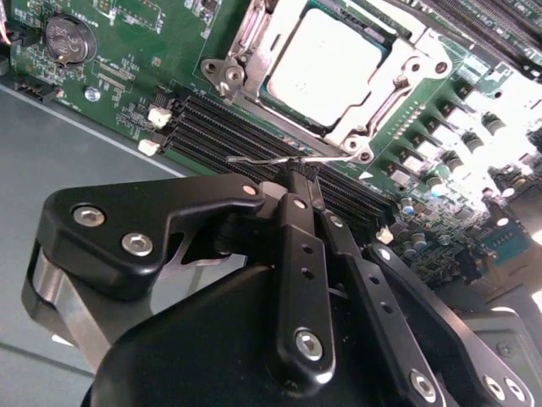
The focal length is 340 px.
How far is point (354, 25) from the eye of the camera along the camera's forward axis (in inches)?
5.68

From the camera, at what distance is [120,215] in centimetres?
7.7

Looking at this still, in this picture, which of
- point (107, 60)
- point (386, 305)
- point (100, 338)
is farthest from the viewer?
point (107, 60)

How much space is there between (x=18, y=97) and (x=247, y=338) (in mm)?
194

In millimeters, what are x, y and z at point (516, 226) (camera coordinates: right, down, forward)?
(147, 15, 199)

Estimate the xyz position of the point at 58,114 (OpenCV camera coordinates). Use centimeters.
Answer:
(-11.8, -4.9, 18.5)

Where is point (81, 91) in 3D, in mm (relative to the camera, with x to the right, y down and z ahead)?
(-104, -60, 183)

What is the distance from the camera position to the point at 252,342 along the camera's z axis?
0.220ft

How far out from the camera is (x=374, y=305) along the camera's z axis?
82mm

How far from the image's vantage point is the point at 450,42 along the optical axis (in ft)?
0.48

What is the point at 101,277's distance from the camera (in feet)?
0.22

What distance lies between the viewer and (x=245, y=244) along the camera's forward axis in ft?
0.36

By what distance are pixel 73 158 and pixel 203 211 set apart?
11.5 centimetres

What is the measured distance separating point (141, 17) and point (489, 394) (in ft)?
0.62

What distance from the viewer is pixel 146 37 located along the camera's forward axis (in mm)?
161

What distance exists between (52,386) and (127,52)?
0.15 meters

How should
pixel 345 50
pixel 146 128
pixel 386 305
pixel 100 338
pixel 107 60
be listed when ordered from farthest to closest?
pixel 146 128
pixel 107 60
pixel 345 50
pixel 386 305
pixel 100 338

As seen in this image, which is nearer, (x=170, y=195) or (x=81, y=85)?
(x=170, y=195)

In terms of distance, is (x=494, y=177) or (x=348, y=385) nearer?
(x=348, y=385)

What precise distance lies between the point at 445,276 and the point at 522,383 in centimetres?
16.1

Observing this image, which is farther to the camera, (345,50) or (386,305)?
(345,50)

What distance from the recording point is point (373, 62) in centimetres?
14.9

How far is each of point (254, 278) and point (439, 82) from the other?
0.14 meters
